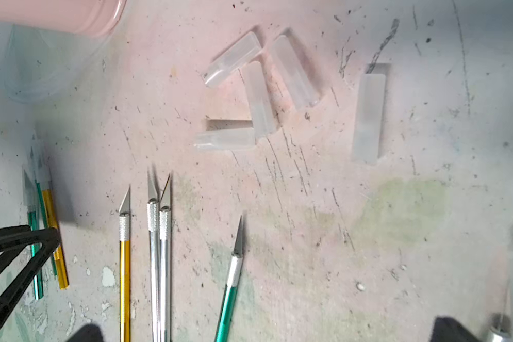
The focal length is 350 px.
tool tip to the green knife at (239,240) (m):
0.13
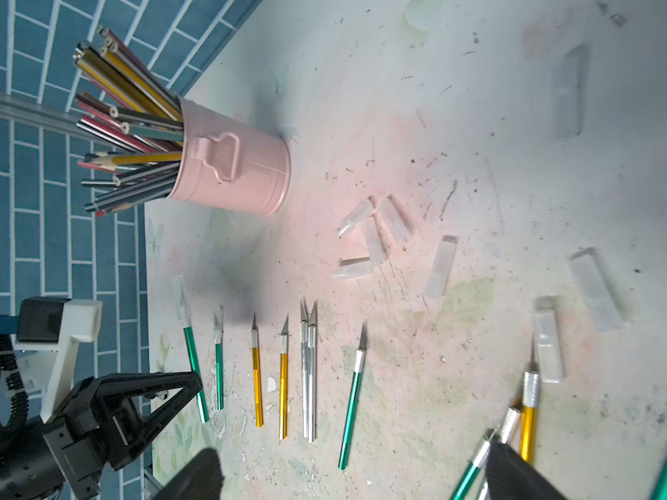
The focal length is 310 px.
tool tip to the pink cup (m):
0.28
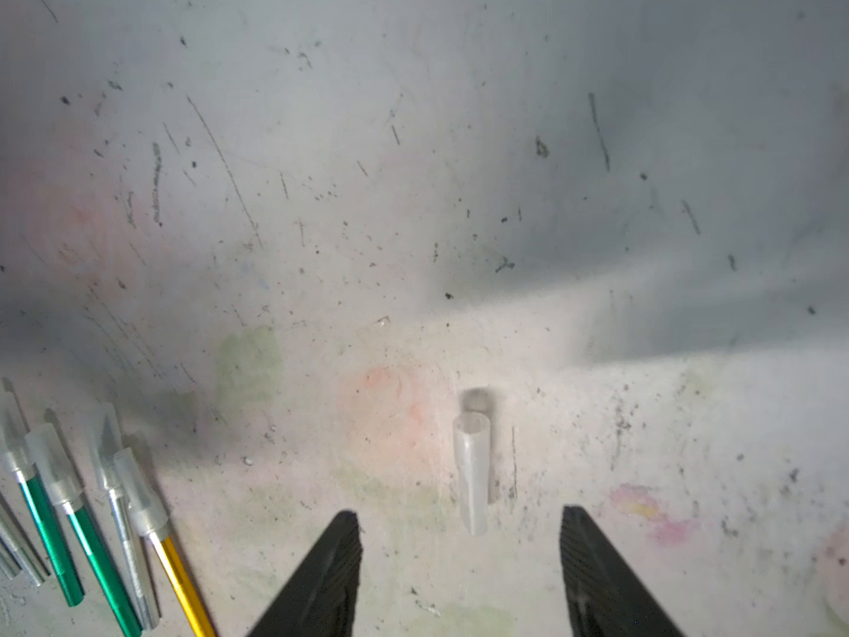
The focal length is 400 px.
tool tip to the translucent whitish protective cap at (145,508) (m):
0.19
